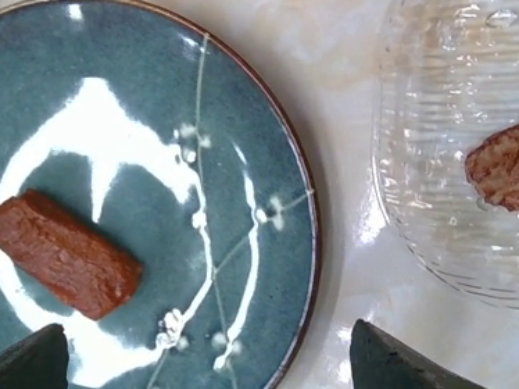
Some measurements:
Q1. In which horizontal direction must the plate at pixel column 100, row 102 be translated to be centred in the frame?
A1. right

Q2. Should the robot move its gripper left or right to get away from the brown food scrap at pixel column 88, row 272?
A2. right

Q3. in the picture, is the plate at pixel column 100, row 102 down or up relative to the brown food scrap?
A3. up

